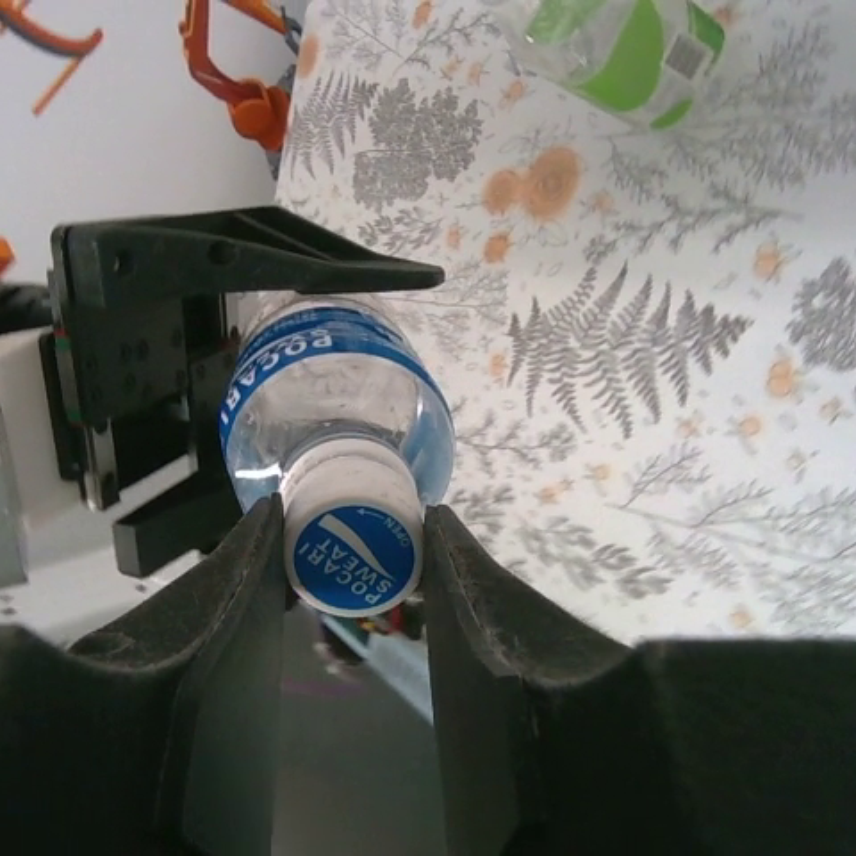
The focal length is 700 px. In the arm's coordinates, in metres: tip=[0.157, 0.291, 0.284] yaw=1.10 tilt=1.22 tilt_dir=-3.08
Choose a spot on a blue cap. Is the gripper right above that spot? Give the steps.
Blue cap: at (355, 557)
Spot straight below the gripper: (359, 515)
Gap right in the picture ~ 0.033 m
Gap up in the picture ~ -0.005 m
Picture right, in the arm's axes = (cos(yaw), sin(yaw)) = (cos(1.10), sin(1.10)) = (0.454, 0.891)
Picture up, in the arm's axes = (-sin(yaw), cos(yaw)) = (-0.891, 0.454)
Move = gap right * picture right + gap up * picture up = 0.033 * (0.454, 0.891) + (-0.005) * (-0.891, 0.454) = (0.019, 0.027) m
New position = tip + move = (0.157, 0.291) + (0.019, 0.027) = (0.176, 0.318) m
Distance to move = sqrt(0.019**2 + 0.027**2) = 0.033 m
Lined up (within 0.02 m)? 0.033 >= 0.02, so no
